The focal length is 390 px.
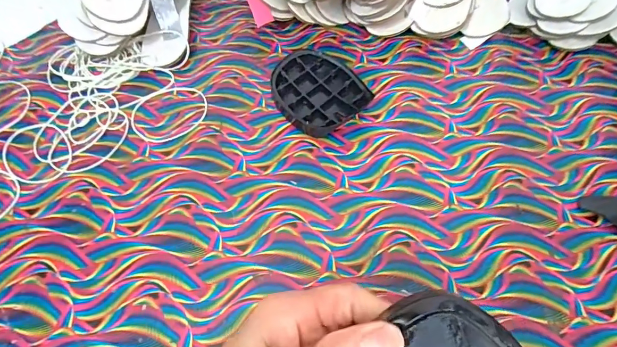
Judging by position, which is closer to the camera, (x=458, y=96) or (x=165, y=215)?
(x=165, y=215)

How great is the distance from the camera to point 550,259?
333 millimetres

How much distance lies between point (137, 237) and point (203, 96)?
16.8cm

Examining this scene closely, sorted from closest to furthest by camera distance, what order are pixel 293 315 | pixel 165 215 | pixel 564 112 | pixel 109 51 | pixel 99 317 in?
pixel 293 315 < pixel 99 317 < pixel 165 215 < pixel 564 112 < pixel 109 51

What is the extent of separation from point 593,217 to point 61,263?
0.472 m

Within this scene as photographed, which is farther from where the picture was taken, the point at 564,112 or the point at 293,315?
the point at 564,112

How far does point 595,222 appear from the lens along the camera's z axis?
34.8 cm

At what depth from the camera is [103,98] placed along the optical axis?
429 millimetres

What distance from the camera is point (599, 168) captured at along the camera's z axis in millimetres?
376

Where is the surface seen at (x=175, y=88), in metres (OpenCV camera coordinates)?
(-0.149, -0.095, 0.437)

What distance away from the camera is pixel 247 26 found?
19.17 inches

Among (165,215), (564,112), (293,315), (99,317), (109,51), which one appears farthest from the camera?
(109,51)

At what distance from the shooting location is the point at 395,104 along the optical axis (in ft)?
1.374

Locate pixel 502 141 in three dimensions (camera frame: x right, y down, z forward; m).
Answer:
(0.195, -0.032, 0.391)

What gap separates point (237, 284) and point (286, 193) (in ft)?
0.304

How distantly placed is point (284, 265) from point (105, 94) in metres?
0.281

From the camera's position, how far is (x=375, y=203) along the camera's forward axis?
0.359m

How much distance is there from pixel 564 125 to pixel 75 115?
51.4 centimetres

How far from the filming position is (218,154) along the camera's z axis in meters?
0.391

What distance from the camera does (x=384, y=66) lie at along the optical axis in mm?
447

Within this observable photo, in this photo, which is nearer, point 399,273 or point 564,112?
point 399,273

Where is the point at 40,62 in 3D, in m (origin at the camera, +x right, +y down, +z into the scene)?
(-0.322, -0.134, 0.467)

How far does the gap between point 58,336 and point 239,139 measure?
0.745ft
